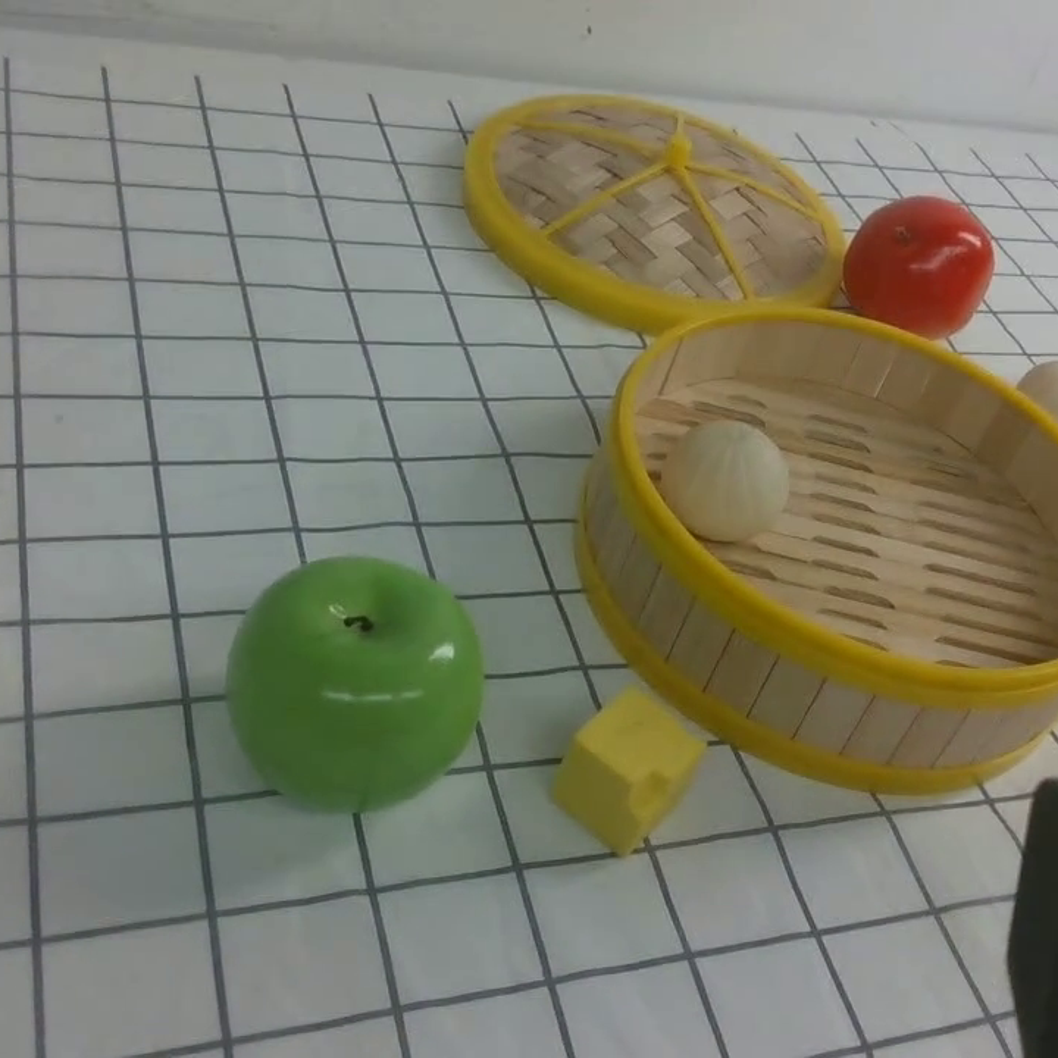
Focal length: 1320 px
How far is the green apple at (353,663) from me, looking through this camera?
39.8 centimetres.
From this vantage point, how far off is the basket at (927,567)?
57.8 centimetres.
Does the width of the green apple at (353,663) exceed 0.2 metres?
No.
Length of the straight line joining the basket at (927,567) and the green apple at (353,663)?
28.2 centimetres.
